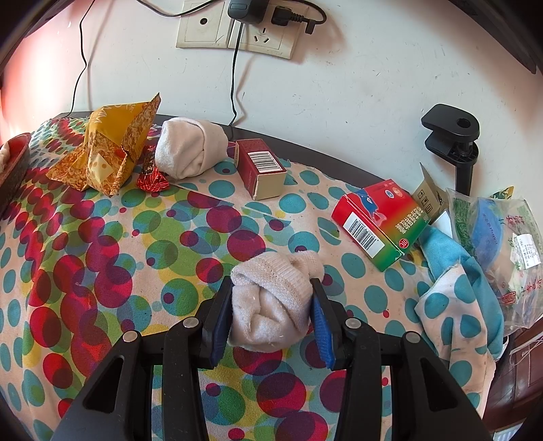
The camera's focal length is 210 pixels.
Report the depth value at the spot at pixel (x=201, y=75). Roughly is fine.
about 23 cm
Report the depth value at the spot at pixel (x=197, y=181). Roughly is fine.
about 19 cm
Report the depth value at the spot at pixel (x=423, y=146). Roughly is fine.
about 24 cm
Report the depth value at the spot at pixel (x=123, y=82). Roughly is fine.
about 23 cm
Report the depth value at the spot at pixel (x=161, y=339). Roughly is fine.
about 7 cm
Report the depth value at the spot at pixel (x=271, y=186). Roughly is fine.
about 18 cm
